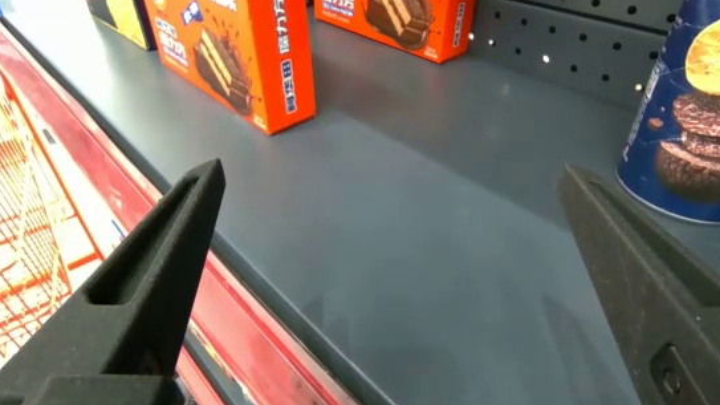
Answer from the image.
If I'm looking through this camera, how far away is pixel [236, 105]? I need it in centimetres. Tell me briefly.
From where the picture was taken, pixel [236, 105] is about 32.6 cm away.
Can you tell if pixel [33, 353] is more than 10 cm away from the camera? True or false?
false
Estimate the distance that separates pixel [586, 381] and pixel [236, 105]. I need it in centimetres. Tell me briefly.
The actual distance between pixel [586, 381] and pixel [236, 105] is close to 27.9 cm.
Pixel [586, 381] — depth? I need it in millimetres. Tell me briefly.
From the lens, pixel [586, 381] is about 182 mm away.
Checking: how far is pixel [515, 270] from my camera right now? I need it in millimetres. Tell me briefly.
Pixel [515, 270] lies at roughly 222 mm from the camera.
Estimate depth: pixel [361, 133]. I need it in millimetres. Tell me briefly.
From the viewpoint of this photo, pixel [361, 133] is 307 mm away.
